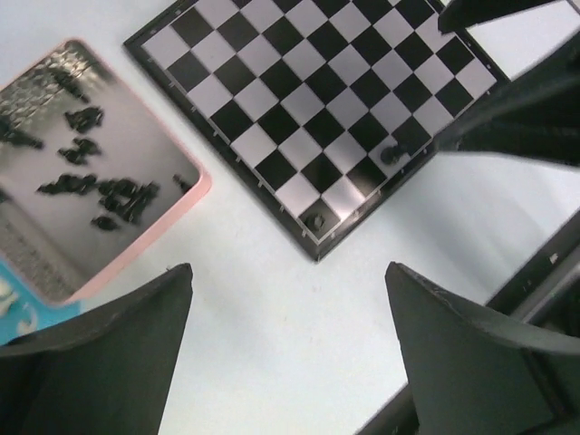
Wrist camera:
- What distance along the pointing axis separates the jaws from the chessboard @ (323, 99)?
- 23.4 cm
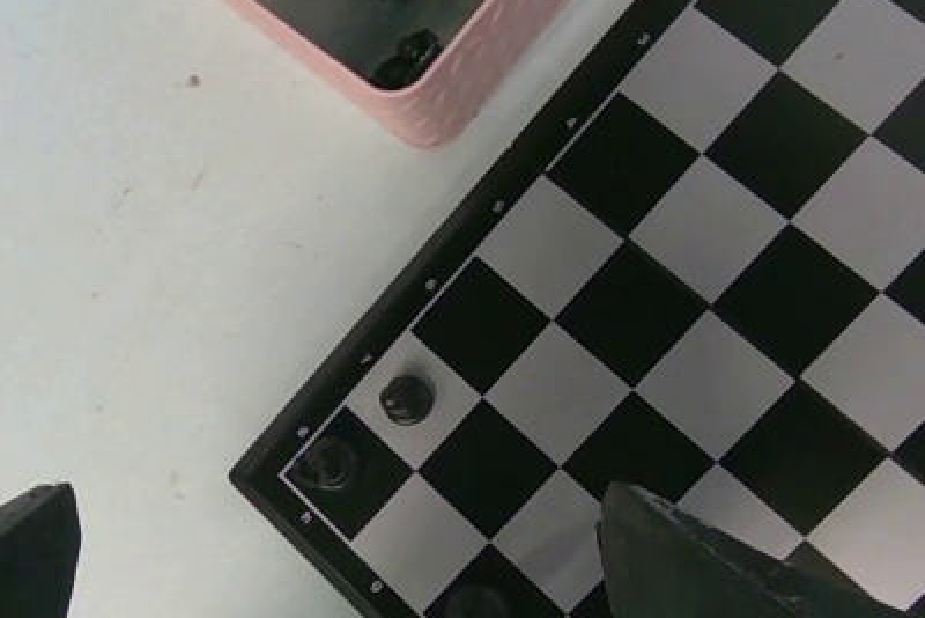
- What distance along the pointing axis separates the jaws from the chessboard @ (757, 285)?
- 10.8 cm
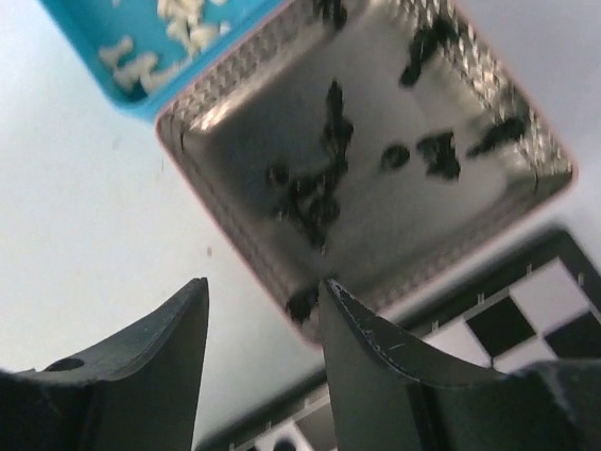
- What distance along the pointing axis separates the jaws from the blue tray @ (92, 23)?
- 22.4 cm
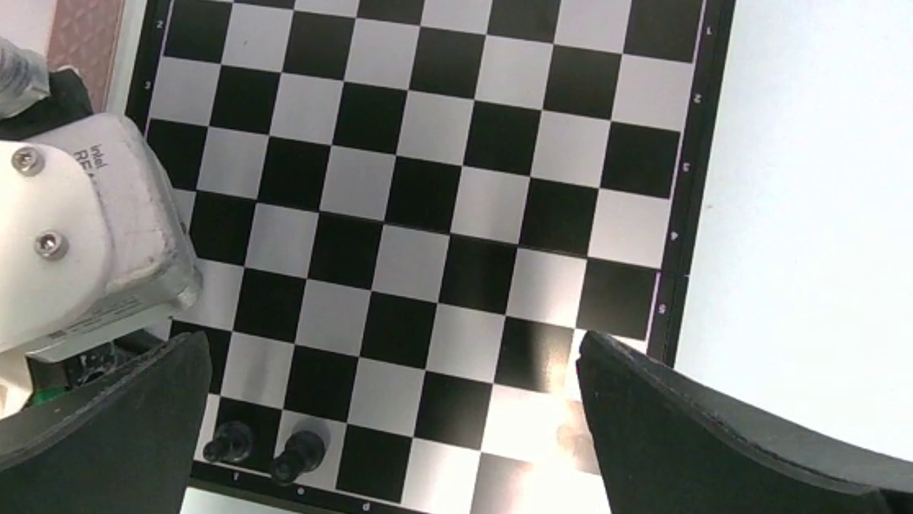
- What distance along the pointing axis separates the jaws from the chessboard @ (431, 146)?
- 15.4 cm
